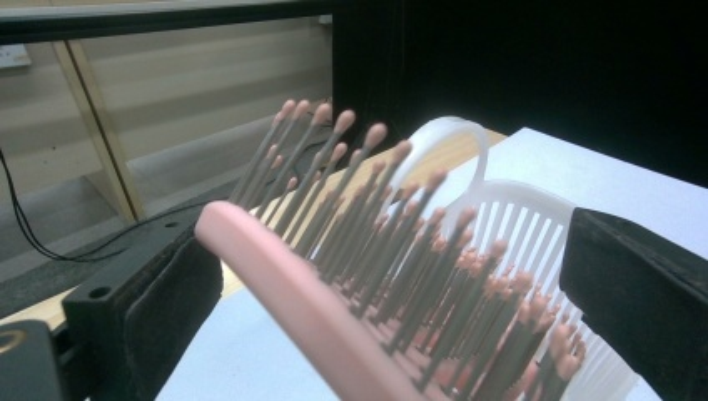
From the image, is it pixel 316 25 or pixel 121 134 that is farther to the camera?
pixel 316 25

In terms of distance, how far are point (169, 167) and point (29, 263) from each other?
601 mm

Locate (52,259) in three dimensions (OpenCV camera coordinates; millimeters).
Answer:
(-961, 189, 1144)

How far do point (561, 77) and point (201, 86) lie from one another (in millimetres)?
1177

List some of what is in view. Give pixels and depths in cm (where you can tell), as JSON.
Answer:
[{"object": "basket", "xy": [518, 218], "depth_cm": 20.8}, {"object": "hairbrush", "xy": [334, 276]}]

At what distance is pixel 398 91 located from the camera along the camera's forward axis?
1432mm

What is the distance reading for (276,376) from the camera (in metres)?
0.202

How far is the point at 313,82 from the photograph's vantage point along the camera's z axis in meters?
1.633

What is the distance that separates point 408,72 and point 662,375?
146.0 cm

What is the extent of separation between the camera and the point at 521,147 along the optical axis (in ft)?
1.479

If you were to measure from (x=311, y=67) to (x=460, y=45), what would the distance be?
63.5 centimetres

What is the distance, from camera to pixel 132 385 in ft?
0.198

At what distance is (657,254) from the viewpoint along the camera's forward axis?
6.7cm

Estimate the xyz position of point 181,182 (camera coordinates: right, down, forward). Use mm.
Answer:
(-734, -74, 1529)

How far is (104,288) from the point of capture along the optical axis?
5.9 centimetres

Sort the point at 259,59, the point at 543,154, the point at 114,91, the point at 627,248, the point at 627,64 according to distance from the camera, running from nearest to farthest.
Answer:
1. the point at 627,248
2. the point at 543,154
3. the point at 627,64
4. the point at 114,91
5. the point at 259,59

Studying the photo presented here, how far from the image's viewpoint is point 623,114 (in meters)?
0.997

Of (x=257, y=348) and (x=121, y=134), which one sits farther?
(x=121, y=134)
